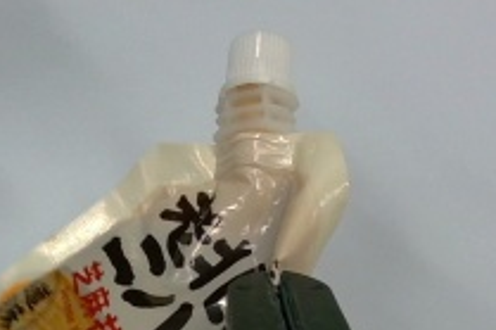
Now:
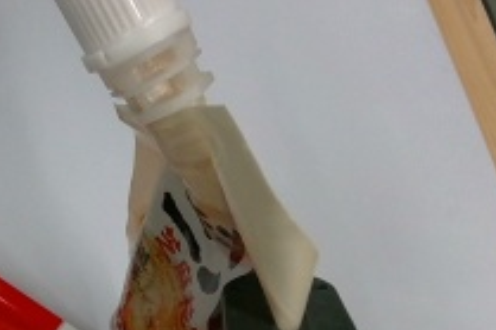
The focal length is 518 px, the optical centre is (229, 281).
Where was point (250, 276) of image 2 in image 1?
moved
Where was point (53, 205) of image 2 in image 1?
out of view
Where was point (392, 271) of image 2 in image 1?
out of view
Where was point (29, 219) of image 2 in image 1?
out of view
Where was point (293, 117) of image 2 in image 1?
[465, 152]
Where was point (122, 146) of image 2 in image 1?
hidden
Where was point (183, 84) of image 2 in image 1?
moved
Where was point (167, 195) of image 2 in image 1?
moved
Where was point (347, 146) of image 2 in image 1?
out of view
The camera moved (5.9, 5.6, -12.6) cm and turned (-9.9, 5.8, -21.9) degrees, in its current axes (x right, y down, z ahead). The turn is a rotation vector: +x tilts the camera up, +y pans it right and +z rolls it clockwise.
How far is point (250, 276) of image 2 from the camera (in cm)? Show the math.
Match in image 1: it moved, so can't triangulate
Estimated depth ~ 11.1 cm
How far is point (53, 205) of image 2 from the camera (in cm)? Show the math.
Match in image 1: out of view, so can't triangulate
Estimated depth ~ 28.9 cm
